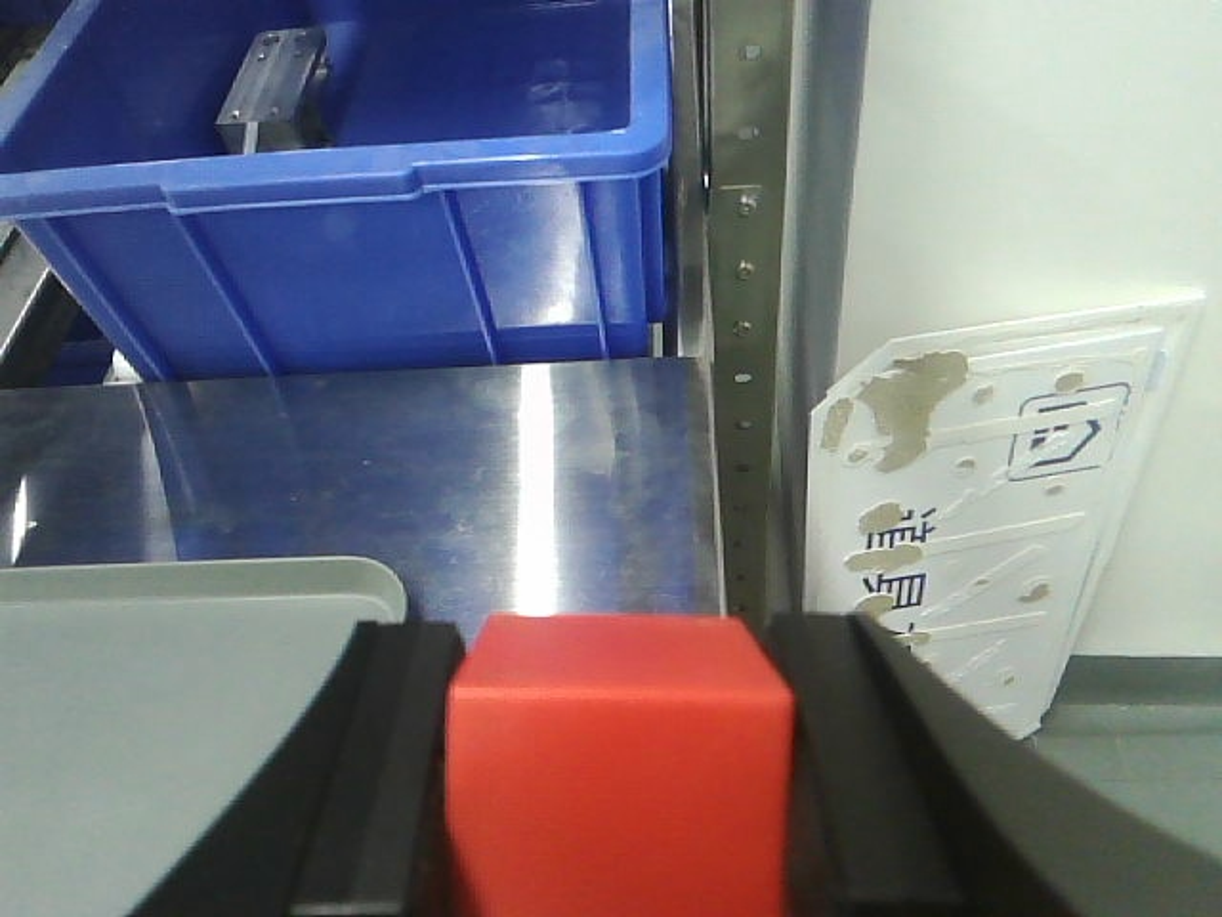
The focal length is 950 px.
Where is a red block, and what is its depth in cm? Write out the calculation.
Pixel: (617, 746)
Edges: (447, 766), (789, 766)
Size in the image = 789 - 447 = 342 px
Physical size ≈ 3.3 cm
Distance = focal length · physical size / size in the image = 950 · 3.3 / 342 = 9.2 cm
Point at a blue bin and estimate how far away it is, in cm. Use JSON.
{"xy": [478, 220], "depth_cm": 48.1}
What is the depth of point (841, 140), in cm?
71.4
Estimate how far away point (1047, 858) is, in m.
0.07
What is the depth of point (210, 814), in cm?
36.9
